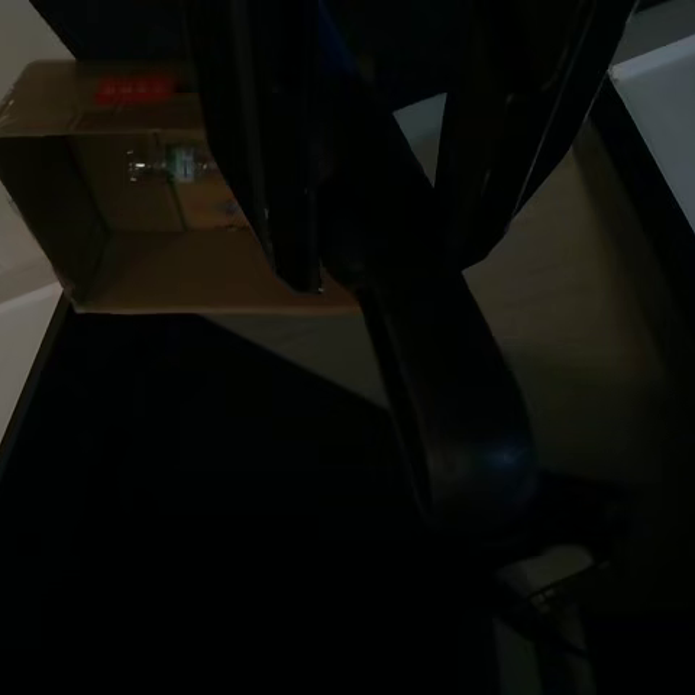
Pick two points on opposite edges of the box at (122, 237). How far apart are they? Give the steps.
Actual size ≈ 24.8 cm
Edges: (61, 282), (211, 173)
Apparent size = sqrt((211 - 61)^2 + (282 - 173)^2) = 185 px
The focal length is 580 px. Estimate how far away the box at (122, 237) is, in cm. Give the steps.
Distance = focal length * actual size / apparent size = 580 * 24.8 / 185 = 77.8 cm
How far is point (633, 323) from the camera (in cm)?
91.6
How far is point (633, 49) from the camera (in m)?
0.625
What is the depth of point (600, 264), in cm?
83.0
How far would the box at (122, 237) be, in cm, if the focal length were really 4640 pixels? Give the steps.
Distance = focal length * actual size / apparent size = 4640 * 24.8 / 185 = 622.0 cm
